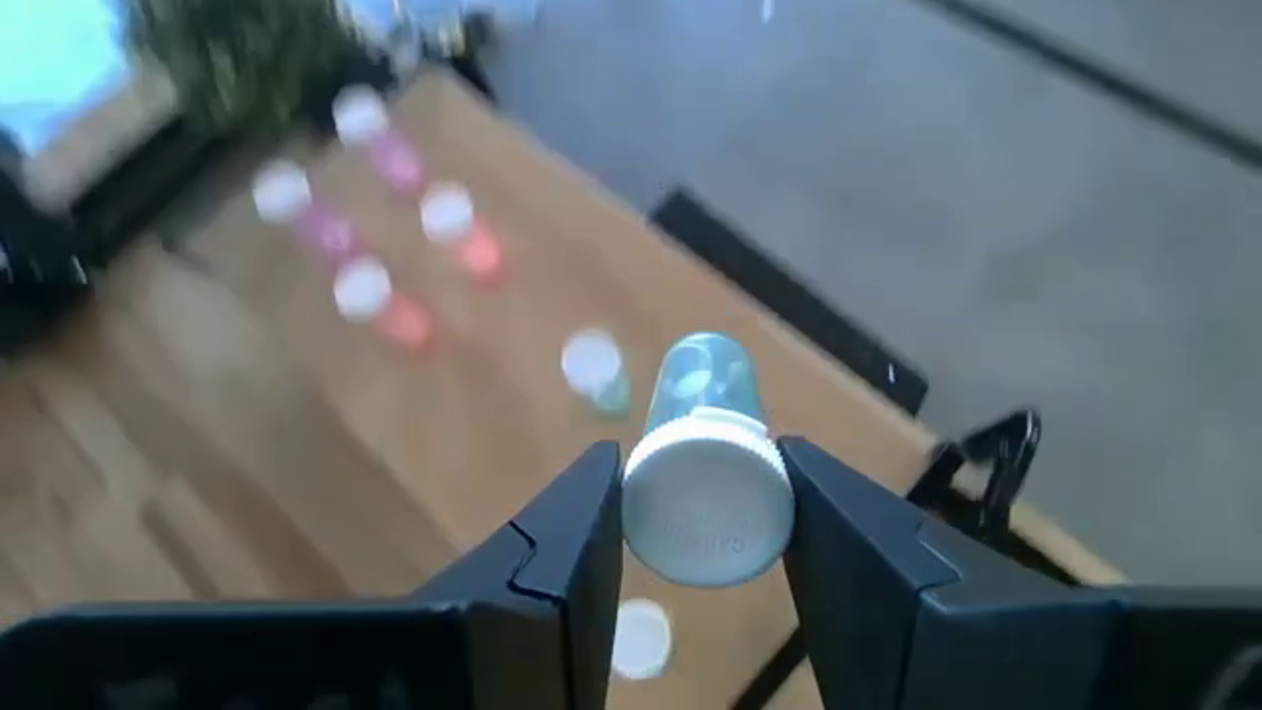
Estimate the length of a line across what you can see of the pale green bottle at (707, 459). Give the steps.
Physical span ≈ 2.2 cm
Opposite edges: (630, 459), (781, 459)
Span in the image = 781 − 630 = 151 px
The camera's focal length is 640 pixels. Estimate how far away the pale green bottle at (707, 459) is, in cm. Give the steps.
Depth = focal length × physical span ÷ span in the image = 640 × 2.2 ÷ 151 = 9.3 cm
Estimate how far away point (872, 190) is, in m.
1.463
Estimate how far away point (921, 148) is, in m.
1.487
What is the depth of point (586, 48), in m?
1.693
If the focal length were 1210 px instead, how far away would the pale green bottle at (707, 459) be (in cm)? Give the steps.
Depth = focal length × physical span ÷ span in the image = 1210 × 2.2 ÷ 151 = 17.6 cm
